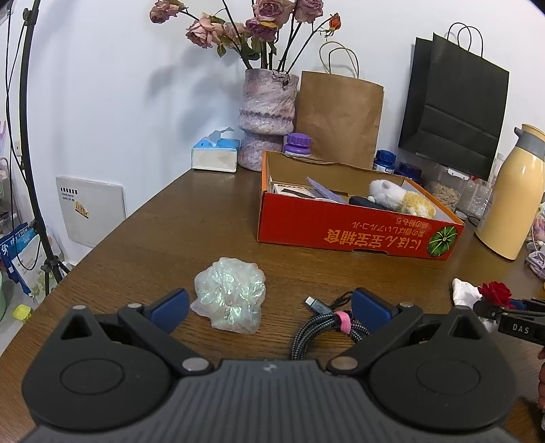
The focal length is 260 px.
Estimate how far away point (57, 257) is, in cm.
55.3
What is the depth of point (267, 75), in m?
0.463
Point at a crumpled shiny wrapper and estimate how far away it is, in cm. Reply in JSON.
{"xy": [230, 295], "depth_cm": 18.1}
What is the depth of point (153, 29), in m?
0.518
